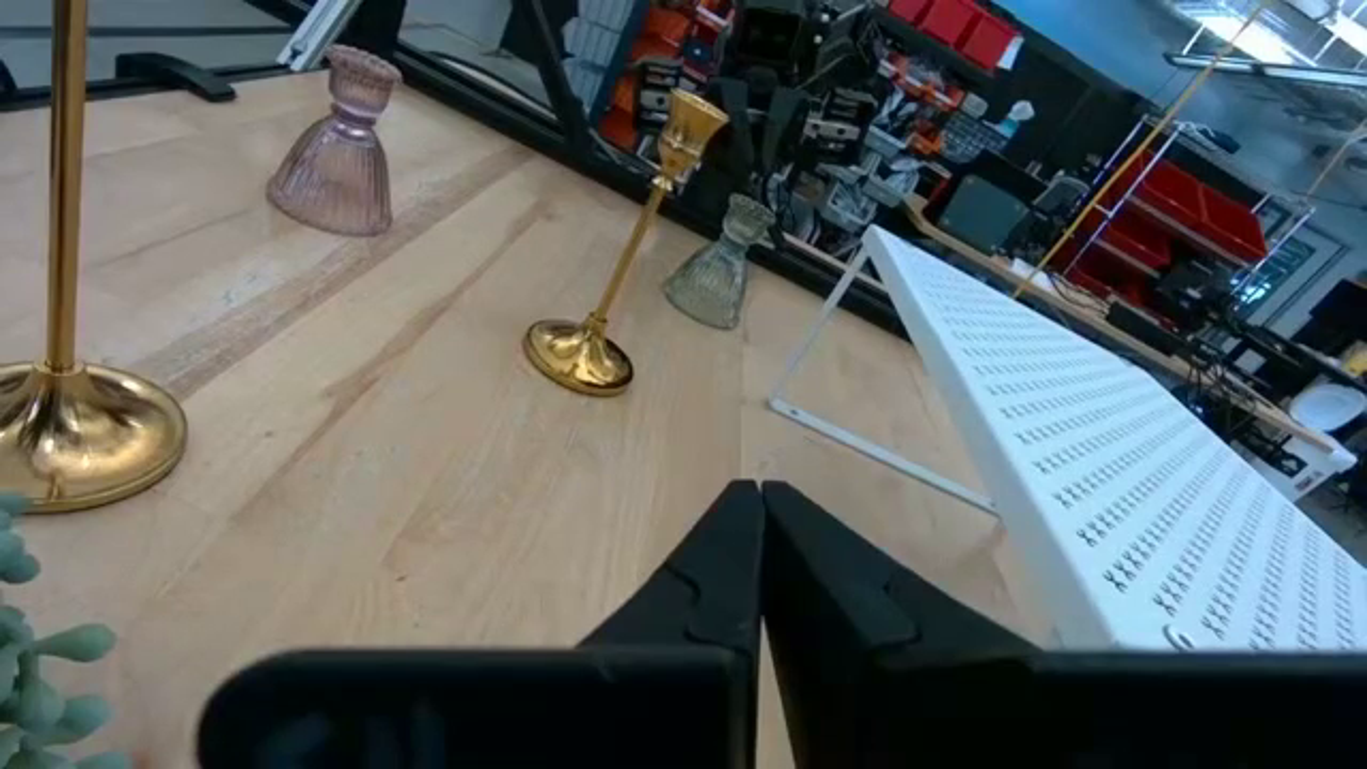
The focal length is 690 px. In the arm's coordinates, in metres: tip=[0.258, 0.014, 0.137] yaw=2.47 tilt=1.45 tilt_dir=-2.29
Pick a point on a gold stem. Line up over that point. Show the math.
Gold stem: at (58, 182)
Spot straight below the gripper: below the picture
Error right in the picture ≈ -0.176 m
Error up in the picture ≈ 0.101 m
Picture right, in the arm's axes = (cos(yaw), sin(yaw)) = (cos(2.47), sin(2.47)) = (-0.783, 0.622)
Picture up, in the arm's axes = (-sin(yaw), cos(yaw)) = (-0.622, -0.783)
Move = error right × picture right + error up × picture up = -0.176 × (-0.783, 0.622) + 0.101 × (-0.622, -0.783) = (0.075, -0.189) m
Goal = tip + move = (0.258, 0.014) + (0.075, -0.189) = (0.333, -0.175) m
Length of the move = √(0.075² + (-0.189)²) = 0.203 m
Lined up already (within 0.02 m)? 0.203 ≥ 0.02, so no
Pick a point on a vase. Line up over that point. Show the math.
Vase: at (330, 182)
Spot straight below the gripper: below the picture
Error right in the picture ≈ -0.193 m
Error up in the picture ≈ 0.320 m
Picture right, in the arm's axes = (cos(yaw), sin(yaw)) = (cos(2.47), sin(2.47)) = (-0.783, 0.622)
Picture up, in the arm's axes = (-sin(yaw), cos(yaw)) = (-0.622, -0.783)
Move = error right × picture right + error up × picture up = -0.193 × (-0.783, 0.622) + 0.320 × (-0.622, -0.783) = (-0.048, -0.371) m
Goal = tip + move = (0.258, 0.014) + (-0.048, -0.371) = (0.210, -0.357) m
Length of the move = √((-0.048)² + (-0.371)²) = 0.374 m
Lined up already (within 0.02 m)? 0.374 ≥ 0.02, so no
